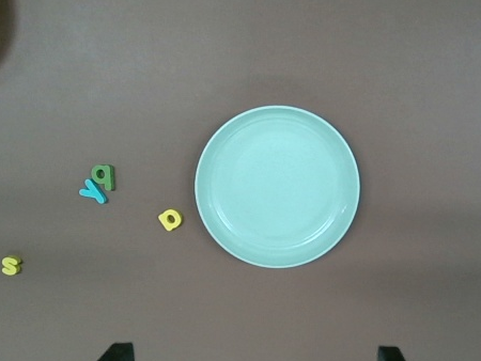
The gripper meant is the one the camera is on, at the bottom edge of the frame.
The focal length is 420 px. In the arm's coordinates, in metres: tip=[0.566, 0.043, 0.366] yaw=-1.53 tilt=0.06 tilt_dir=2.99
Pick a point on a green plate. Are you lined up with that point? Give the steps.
Green plate: at (278, 186)
Spot straight below the gripper: (278, 201)
Gap right in the picture ≈ 0.000 m
Gap up in the picture ≈ 0.019 m
Picture right, in the arm's axes = (cos(yaw), sin(yaw)) = (cos(-1.53), sin(-1.53)) = (0.041, -0.999)
Picture up, in the arm's axes = (-sin(yaw), cos(yaw)) = (0.999, 0.041)
Move = gap right × picture right + gap up × picture up = 0.000 × (0.041, -0.999) + 0.019 × (0.999, 0.041) = (0.019, 0.001) m
Goal = tip + move = (0.566, 0.043) + (0.019, 0.001) = (0.585, 0.044) m
Distance to move = √(0.019² + 0.001²) = 0.019 m
Lined up (within 0.02 m)? 0.019 < 0.02, so yes
